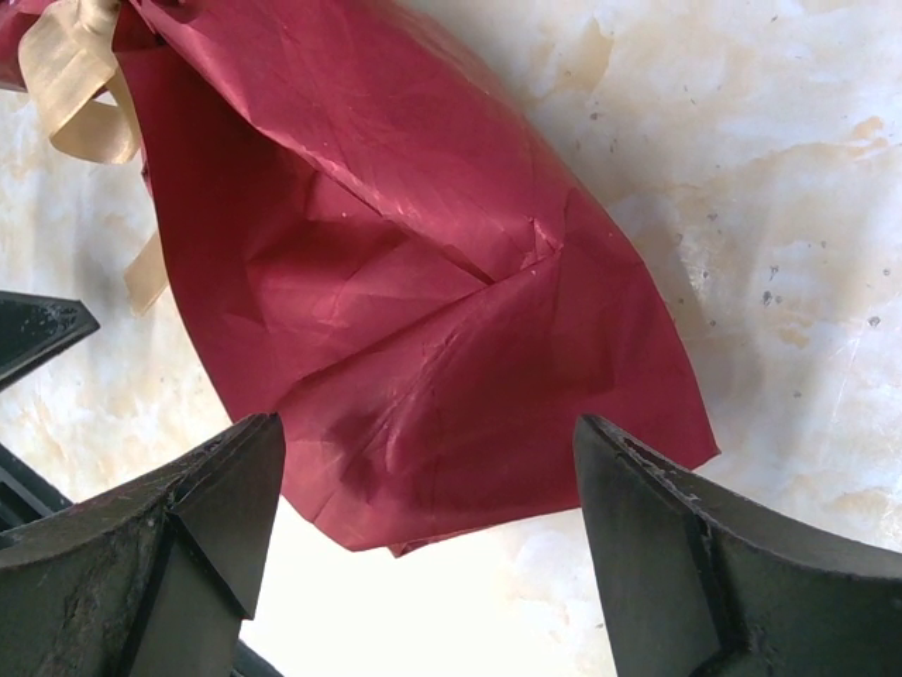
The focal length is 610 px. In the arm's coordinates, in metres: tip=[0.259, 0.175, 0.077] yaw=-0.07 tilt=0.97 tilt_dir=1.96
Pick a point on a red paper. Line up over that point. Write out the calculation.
Red paper: at (420, 306)
Going straight down, the gripper lands at: (426, 425)
Offset right in the picture ≈ -0.011 m
Offset up in the picture ≈ 0.029 m
Picture right, in the arm's axes = (cos(yaw), sin(yaw)) = (cos(-0.07), sin(-0.07)) = (0.998, -0.070)
Picture up, in the arm's axes = (-sin(yaw), cos(yaw)) = (0.070, 0.998)
Move = offset right · picture right + offset up · picture up = -0.011 · (0.998, -0.070) + 0.029 · (0.070, 0.998) = (-0.009, 0.030) m
Goal = tip + move = (0.259, 0.175) + (-0.009, 0.030) = (0.250, 0.205) m
Length of the move = √((-0.009)² + 0.030²) = 0.031 m
Lined up before the move (within 0.02 m)? 0.031 ≥ 0.02, so no
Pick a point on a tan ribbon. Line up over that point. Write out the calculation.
Tan ribbon: at (68, 59)
Going straight down, the gripper lands at: (426, 425)
Offset right in the picture ≈ -0.142 m
Offset up in the picture ≈ 0.115 m
Picture right, in the arm's axes = (cos(yaw), sin(yaw)) = (cos(-0.07), sin(-0.07)) = (0.998, -0.070)
Picture up, in the arm's axes = (-sin(yaw), cos(yaw)) = (0.070, 0.998)
Move = offset right · picture right + offset up · picture up = -0.142 · (0.998, -0.070) + 0.115 · (0.070, 0.998) = (-0.134, 0.125) m
Goal = tip + move = (0.259, 0.175) + (-0.134, 0.125) = (0.125, 0.300) m
Length of the move = √((-0.134)² + 0.125²) = 0.183 m
Lined up before the move (within 0.02 m)? 0.183 ≥ 0.02, so no
